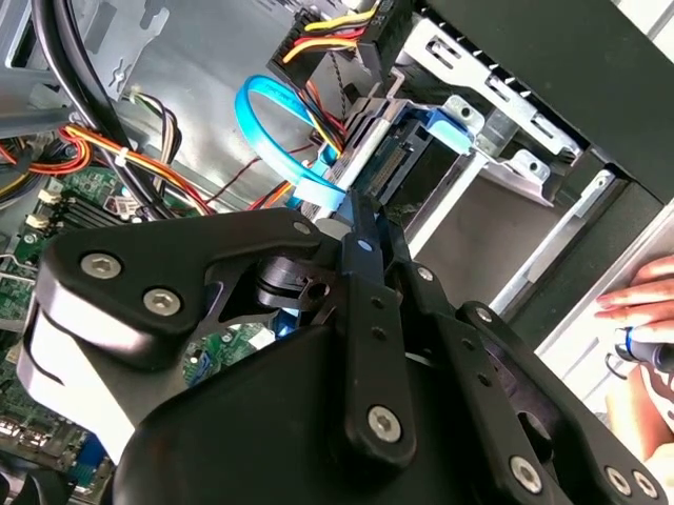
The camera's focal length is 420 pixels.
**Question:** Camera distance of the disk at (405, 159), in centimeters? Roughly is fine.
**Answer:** 16

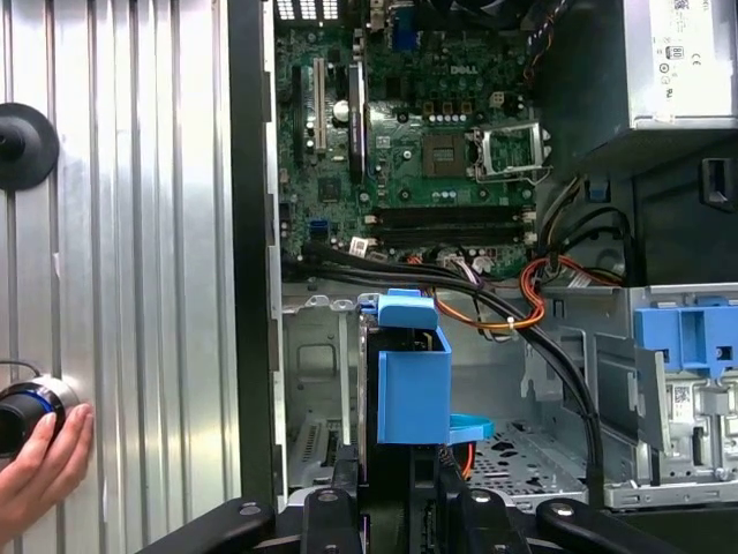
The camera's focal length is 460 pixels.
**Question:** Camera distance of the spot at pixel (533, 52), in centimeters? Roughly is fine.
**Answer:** 43

